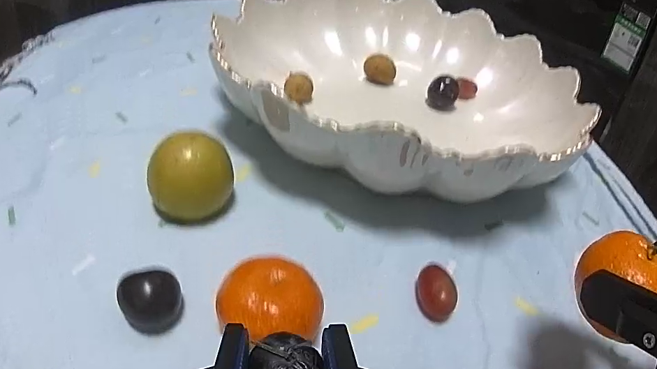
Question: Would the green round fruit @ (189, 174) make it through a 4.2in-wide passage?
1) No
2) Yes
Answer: 2)

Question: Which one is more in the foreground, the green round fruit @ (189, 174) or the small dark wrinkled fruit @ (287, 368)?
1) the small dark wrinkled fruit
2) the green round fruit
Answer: 1)

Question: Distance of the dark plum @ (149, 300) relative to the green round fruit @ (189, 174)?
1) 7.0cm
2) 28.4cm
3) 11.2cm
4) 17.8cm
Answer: 1)

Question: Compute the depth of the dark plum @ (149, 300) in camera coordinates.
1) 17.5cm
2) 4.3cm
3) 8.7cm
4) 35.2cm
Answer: 1)

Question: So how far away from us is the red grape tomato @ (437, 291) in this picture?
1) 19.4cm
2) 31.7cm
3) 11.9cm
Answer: 1)

